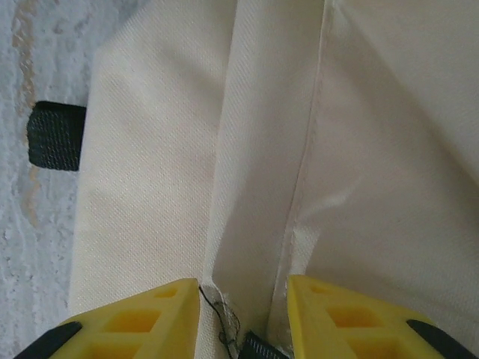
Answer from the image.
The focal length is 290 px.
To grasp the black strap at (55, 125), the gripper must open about 2.3 cm.
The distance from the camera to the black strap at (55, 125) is 11.4 cm.
